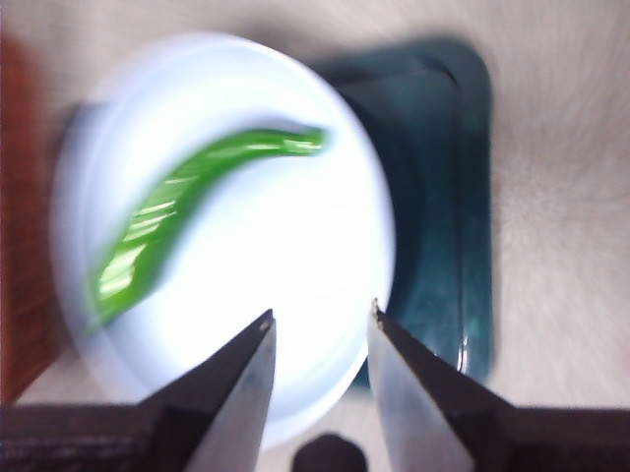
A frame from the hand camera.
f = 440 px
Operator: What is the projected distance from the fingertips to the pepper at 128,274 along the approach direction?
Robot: approx. 121 mm
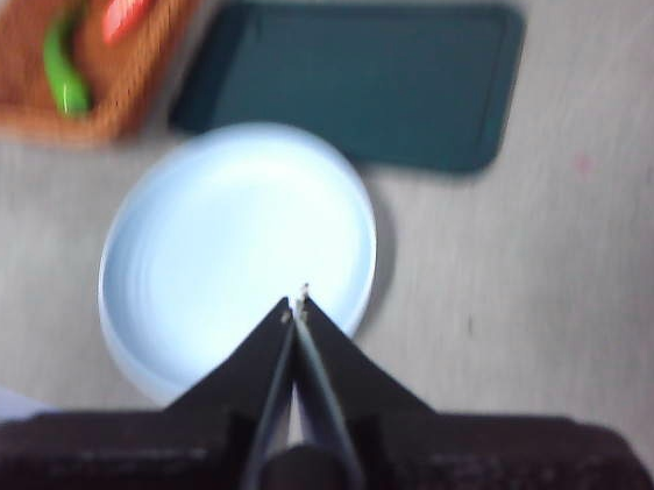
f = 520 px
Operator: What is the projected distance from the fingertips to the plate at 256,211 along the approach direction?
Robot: approx. 264 mm
